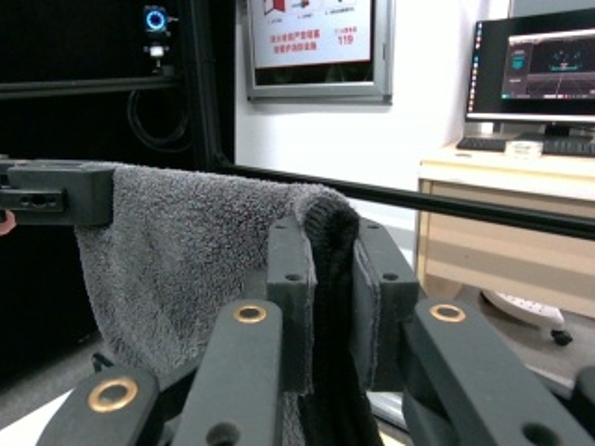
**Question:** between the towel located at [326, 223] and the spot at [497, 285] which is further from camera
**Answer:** spot at [497, 285]

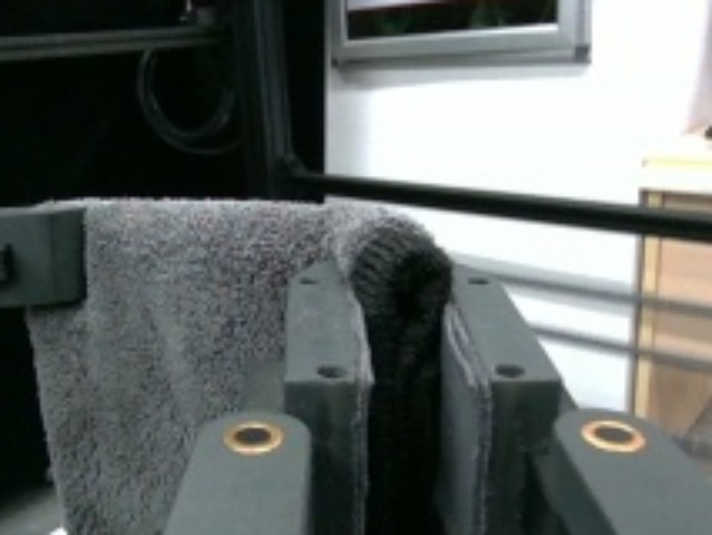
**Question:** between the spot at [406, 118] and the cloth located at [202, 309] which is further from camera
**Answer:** spot at [406, 118]

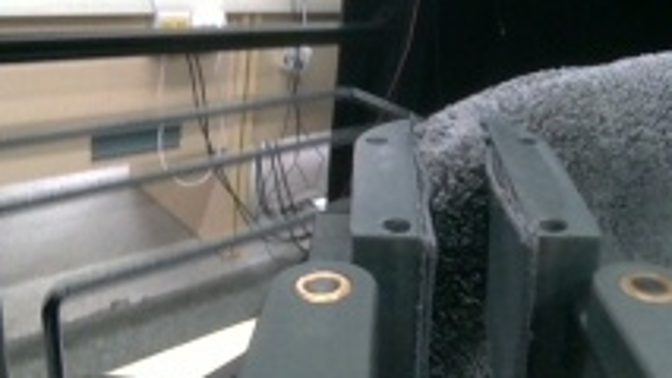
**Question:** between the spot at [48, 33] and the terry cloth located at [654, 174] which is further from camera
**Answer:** spot at [48, 33]

